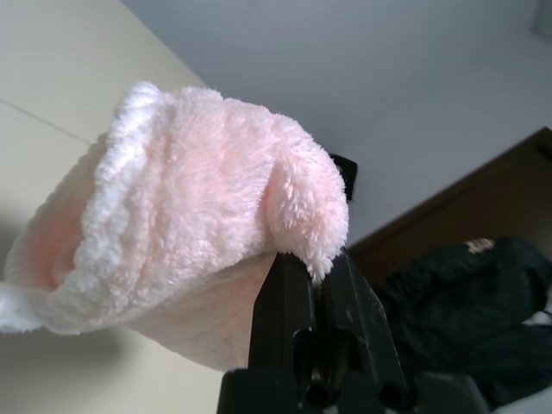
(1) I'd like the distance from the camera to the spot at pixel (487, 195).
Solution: 1.379 metres
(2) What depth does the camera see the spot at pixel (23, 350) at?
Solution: 0.205 metres
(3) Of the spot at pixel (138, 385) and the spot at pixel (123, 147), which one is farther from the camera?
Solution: the spot at pixel (138, 385)
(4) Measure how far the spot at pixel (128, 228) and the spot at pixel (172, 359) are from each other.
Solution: 0.251 metres
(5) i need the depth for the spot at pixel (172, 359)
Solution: 0.300 metres
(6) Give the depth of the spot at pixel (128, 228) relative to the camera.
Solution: 0.090 metres
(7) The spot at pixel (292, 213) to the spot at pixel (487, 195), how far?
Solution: 1.539 metres
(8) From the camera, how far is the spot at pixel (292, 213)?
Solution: 0.097 metres
